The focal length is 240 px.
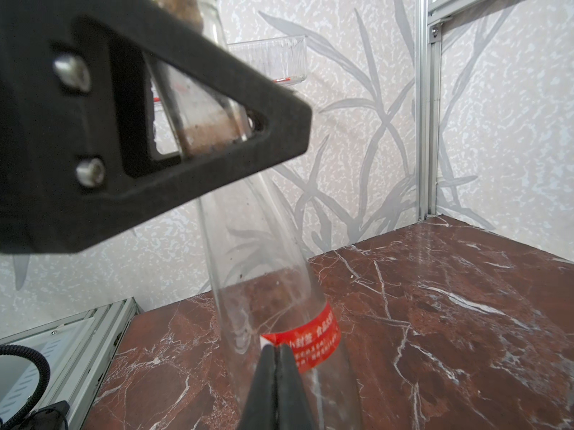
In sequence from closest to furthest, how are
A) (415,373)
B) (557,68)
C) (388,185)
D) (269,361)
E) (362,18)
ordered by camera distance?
(269,361) → (415,373) → (557,68) → (362,18) → (388,185)

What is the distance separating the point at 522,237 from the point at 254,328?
22.24 inches

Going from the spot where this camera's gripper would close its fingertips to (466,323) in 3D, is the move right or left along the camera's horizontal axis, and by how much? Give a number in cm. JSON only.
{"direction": "right", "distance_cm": 23.1}

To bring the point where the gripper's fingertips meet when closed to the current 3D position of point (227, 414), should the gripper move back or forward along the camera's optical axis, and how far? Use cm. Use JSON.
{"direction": "forward", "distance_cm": 16.9}

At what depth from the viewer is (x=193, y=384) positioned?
0.991 ft

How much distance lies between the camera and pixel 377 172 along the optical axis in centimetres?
59.0

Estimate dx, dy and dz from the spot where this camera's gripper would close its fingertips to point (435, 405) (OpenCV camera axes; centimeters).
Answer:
(14.9, 12.2, 14.7)

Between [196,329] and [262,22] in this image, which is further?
[262,22]

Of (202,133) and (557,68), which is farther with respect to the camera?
(557,68)

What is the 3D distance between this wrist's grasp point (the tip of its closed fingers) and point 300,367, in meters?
0.020

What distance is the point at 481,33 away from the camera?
1.454ft

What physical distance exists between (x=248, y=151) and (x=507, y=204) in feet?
1.901

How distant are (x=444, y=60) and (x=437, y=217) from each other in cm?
30.8

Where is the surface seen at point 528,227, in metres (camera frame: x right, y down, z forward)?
(0.423, 0.021, 0.447)

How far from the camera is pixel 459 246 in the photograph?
46.5cm

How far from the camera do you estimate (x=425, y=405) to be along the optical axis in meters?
0.243

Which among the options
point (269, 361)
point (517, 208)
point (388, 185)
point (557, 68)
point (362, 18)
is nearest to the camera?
point (269, 361)

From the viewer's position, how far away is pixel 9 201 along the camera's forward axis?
0.052 m

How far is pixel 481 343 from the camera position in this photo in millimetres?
292

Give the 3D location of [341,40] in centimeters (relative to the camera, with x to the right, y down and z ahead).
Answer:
(10.7, -32.5, 49.1)

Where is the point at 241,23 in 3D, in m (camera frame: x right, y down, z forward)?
(-0.085, -0.325, 0.438)

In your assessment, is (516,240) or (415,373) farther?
(516,240)

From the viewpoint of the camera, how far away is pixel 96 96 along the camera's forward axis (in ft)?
0.186

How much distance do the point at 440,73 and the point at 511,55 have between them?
12.7 centimetres

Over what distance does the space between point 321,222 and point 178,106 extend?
52.0 centimetres

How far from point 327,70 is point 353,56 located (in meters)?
0.062

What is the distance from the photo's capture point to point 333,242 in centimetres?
60.7
